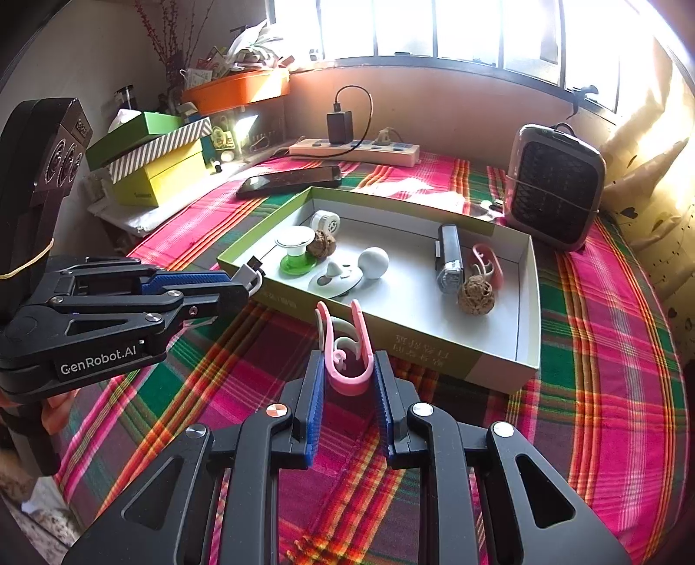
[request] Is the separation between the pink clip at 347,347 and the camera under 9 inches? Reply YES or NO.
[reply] YES.
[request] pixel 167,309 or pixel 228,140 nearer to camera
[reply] Pixel 167,309.
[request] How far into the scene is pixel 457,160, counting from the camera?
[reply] Roughly 18.2 inches.
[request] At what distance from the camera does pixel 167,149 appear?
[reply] Roughly 14.0 inches.
